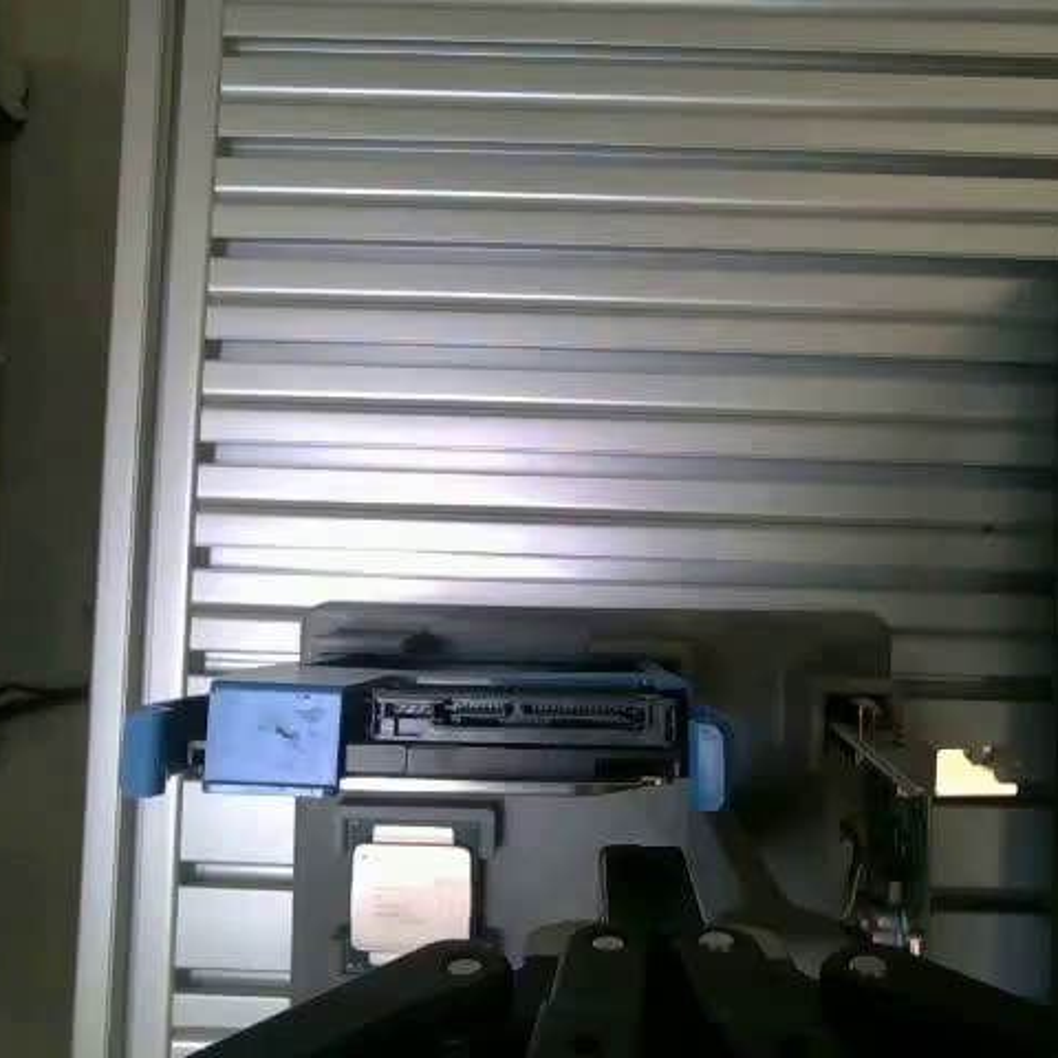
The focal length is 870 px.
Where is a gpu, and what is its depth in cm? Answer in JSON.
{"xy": [900, 834], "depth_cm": 25.7}
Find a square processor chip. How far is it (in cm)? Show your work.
Position in the image: (411, 893)
Edge pixels: (351, 902), (474, 902)
Size in pixels = 474 - 351 = 123 px
Real size ≈ 4.3 cm
Distance from the camera = focal length × real size / size in pixels = 870 × 4.3 / 123 = 30.4 cm
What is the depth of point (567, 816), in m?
0.319
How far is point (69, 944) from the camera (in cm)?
120.4
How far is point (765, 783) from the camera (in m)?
0.320
